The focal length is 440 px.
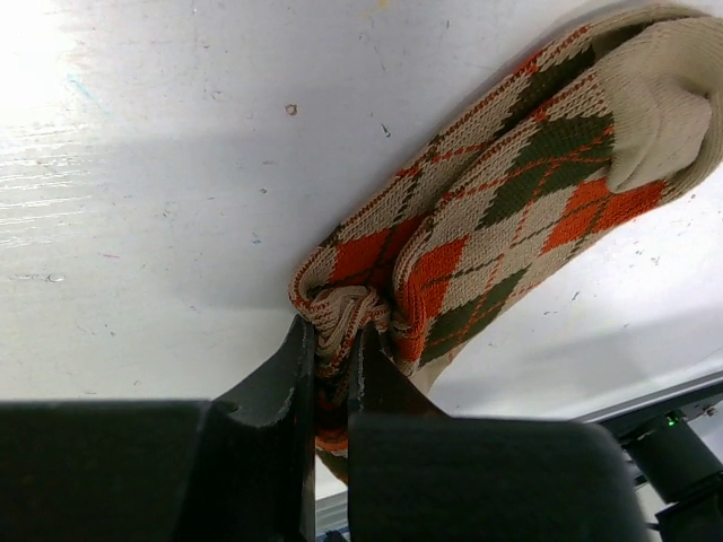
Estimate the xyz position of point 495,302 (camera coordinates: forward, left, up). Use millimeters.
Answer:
(169, -52, -11)

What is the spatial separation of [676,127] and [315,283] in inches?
4.38

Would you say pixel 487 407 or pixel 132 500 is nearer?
pixel 132 500

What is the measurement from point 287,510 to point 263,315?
0.091 m

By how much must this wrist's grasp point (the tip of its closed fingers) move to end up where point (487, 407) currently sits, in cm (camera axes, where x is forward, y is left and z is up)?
(13.2, -8.7, -6.7)

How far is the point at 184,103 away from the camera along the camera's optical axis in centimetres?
9.3

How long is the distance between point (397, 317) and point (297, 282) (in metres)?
0.036

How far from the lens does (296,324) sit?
0.427 ft

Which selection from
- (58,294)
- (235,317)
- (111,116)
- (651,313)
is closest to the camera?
(111,116)

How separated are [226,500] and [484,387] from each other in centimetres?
24.0

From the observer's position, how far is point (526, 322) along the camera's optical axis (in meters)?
0.216

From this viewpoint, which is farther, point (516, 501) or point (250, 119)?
point (250, 119)

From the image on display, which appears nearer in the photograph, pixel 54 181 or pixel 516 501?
pixel 516 501

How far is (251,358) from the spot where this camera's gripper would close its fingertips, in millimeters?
40

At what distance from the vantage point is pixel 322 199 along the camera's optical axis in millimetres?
123

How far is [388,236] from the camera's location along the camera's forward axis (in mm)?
133

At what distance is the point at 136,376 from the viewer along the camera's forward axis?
0.151m

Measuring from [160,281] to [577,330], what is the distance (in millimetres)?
214

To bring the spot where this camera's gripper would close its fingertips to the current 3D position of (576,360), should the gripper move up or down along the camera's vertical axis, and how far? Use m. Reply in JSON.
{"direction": "down", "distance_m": 0.037}

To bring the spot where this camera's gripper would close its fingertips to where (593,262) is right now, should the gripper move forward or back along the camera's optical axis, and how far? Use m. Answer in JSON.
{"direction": "forward", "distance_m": 0.046}

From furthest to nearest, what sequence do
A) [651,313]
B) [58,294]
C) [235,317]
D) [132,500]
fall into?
1. [651,313]
2. [235,317]
3. [58,294]
4. [132,500]

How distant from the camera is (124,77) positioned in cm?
8.6

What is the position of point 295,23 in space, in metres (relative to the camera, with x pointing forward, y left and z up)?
(0.089, 0.013, 0.051)

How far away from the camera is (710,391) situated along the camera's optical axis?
0.429 meters

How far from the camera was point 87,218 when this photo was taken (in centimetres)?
10.5

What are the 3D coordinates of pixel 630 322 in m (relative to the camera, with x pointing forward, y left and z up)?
(0.259, -0.160, -0.029)

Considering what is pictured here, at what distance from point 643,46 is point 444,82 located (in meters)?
0.049
